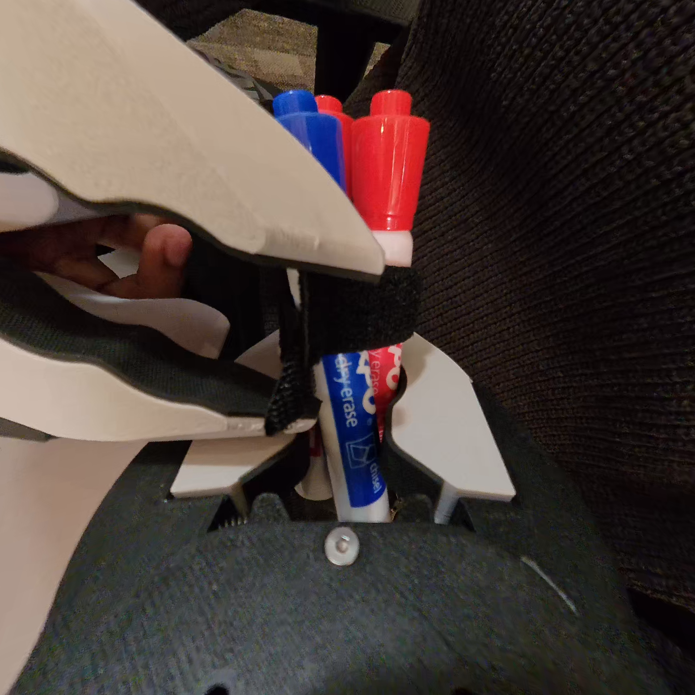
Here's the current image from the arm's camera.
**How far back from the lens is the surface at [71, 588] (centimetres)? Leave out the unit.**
4.8

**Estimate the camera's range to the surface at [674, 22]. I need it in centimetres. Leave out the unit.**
8.1

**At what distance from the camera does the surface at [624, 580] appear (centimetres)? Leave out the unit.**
14.8

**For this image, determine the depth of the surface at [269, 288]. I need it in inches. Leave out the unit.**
8.6

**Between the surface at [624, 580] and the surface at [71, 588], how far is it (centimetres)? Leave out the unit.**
22.6

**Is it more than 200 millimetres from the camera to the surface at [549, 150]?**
no

